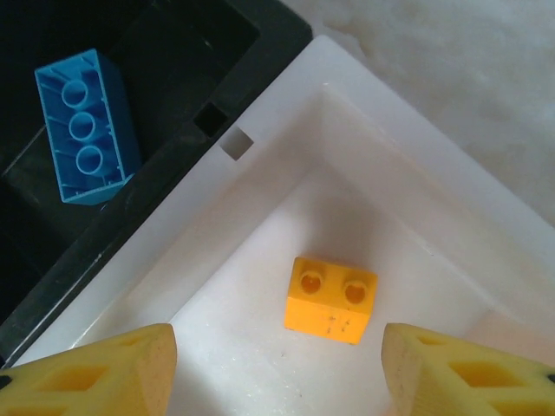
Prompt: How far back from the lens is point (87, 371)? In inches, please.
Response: 2.8 inches

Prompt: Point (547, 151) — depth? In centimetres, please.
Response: 14.6 centimetres

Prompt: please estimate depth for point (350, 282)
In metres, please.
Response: 0.134 metres

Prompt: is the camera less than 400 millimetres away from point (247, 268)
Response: yes

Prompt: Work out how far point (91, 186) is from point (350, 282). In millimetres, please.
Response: 131 millimetres

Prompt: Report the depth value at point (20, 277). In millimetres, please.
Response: 175 millimetres

